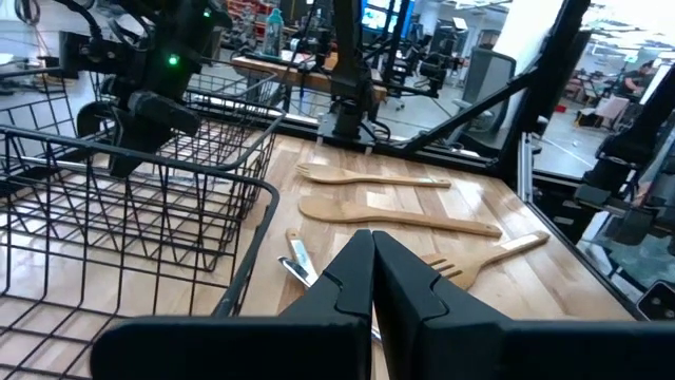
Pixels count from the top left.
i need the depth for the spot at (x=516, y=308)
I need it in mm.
Roughly 380 mm.
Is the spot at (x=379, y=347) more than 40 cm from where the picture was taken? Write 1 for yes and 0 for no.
0
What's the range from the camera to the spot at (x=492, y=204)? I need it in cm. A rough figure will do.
Roughly 66 cm.
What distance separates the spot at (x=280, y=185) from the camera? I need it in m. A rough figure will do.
Roughly 0.54 m.
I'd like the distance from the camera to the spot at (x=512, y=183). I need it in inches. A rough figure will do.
Roughly 31 in.
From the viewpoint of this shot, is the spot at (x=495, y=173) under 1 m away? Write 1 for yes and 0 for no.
1
